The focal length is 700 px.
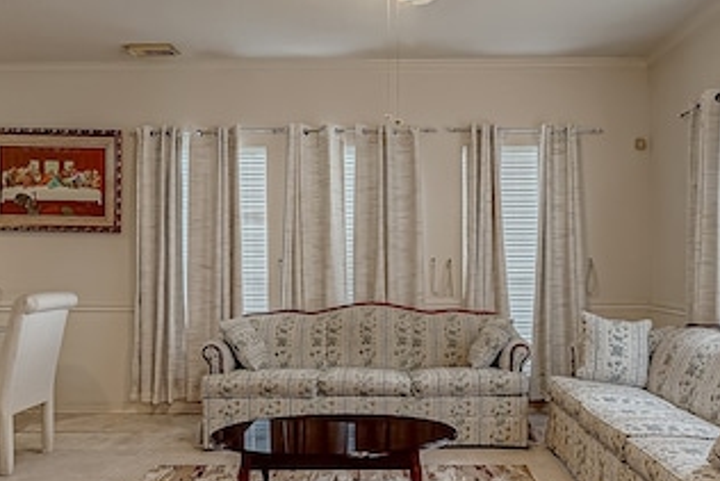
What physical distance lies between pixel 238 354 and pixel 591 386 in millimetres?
2406

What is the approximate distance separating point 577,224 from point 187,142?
317 cm

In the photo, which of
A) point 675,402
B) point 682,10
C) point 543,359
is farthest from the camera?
point 543,359

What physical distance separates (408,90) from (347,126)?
577 mm

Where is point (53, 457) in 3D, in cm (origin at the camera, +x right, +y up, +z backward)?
(-195, -139, -455)

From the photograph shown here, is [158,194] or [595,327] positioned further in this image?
[158,194]

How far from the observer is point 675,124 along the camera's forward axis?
5.11 m

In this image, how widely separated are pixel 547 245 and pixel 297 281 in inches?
79.1

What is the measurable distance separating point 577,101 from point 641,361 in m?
2.30

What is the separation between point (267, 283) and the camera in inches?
226

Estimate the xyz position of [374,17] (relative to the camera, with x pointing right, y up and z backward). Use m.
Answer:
(0.11, 1.46, -4.70)

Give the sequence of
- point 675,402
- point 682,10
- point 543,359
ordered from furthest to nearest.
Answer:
point 543,359, point 682,10, point 675,402

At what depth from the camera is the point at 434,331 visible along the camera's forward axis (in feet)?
17.2

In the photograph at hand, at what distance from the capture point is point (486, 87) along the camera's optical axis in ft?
18.7

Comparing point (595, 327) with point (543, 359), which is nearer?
point (595, 327)

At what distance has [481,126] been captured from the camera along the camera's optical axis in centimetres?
560

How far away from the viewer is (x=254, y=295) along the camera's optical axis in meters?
5.76

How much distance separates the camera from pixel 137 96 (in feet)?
19.2

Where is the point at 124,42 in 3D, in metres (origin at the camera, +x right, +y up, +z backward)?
(-1.70, 1.43, -5.27)

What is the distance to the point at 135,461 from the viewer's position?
14.5 feet

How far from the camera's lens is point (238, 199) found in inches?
224

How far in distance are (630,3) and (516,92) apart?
1.39m

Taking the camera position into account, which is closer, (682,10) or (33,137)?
(682,10)
